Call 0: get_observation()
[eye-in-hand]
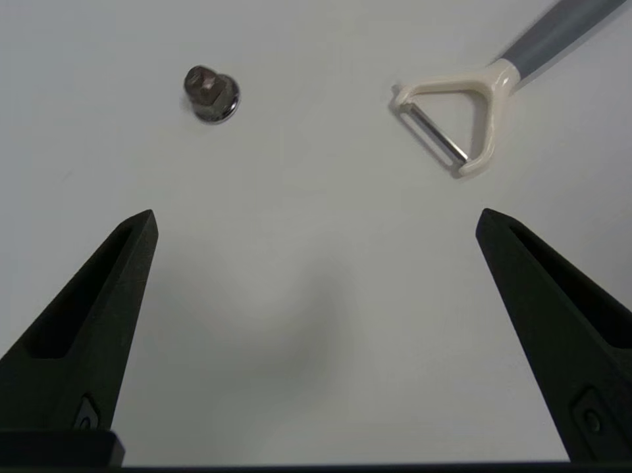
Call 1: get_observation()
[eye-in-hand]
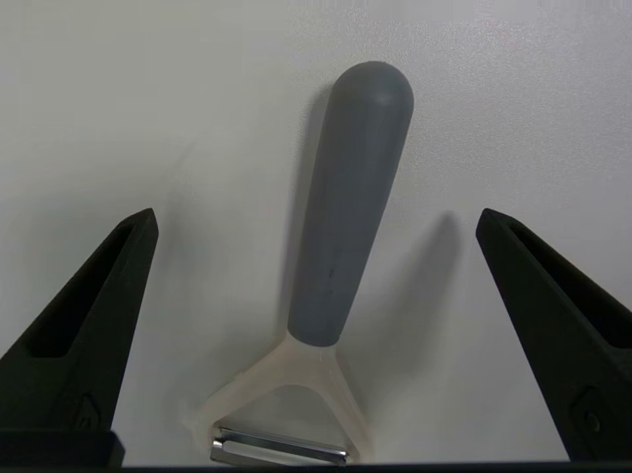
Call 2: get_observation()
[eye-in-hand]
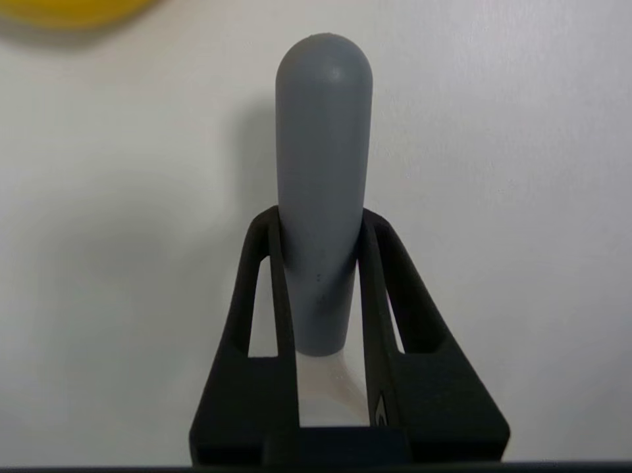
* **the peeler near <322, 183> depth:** 10.4 cm
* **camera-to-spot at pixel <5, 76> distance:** 14.3 cm
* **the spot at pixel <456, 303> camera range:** 16.4 cm
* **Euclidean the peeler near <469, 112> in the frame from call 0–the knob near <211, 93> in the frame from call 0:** 15.8 cm
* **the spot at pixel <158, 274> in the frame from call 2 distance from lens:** 15.9 cm
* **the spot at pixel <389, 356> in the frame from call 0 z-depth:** 24.8 cm
